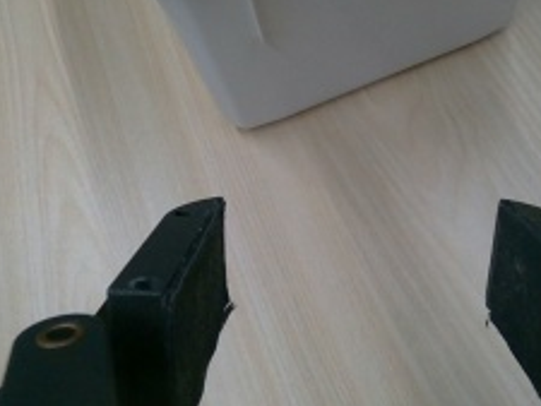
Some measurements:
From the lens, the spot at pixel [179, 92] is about 28.2 cm away.
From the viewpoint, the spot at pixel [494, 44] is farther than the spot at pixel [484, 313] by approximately 4.8 cm.
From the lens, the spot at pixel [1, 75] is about 30.9 cm away.
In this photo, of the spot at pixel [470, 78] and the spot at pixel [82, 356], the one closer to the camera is the spot at pixel [82, 356].
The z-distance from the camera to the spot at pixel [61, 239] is 26.0 cm.
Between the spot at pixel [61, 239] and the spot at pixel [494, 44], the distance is 23.6 cm.
